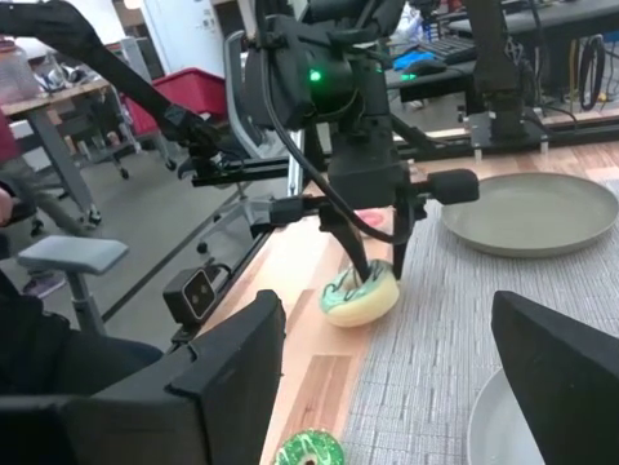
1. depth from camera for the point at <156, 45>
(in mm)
3928 mm
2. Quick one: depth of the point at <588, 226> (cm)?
43.2 cm
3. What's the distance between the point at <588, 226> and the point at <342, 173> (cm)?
30.5 cm
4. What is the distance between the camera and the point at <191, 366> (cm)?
6.9 cm
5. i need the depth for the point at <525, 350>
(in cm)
8.5 cm
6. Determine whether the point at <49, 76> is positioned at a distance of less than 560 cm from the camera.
Yes
